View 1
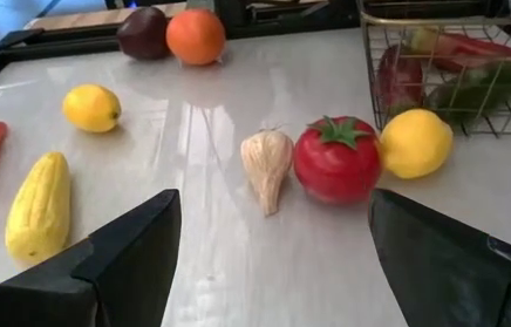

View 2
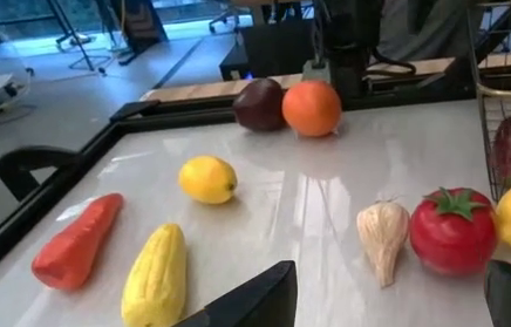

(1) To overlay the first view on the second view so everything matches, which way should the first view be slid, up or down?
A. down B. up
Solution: A. down
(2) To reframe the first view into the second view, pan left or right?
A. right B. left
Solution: B. left
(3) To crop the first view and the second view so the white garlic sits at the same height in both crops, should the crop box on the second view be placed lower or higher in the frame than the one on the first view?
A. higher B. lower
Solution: B. lower
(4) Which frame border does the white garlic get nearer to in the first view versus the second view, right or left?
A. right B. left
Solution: B. left
